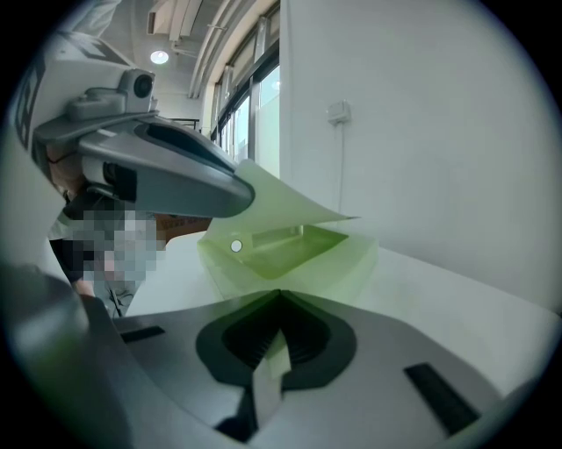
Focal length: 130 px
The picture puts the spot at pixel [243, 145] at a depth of 1.79 m.
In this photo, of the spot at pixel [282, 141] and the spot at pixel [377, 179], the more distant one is the spot at pixel [282, 141].
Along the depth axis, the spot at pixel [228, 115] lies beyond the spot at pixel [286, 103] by 1.48 m.
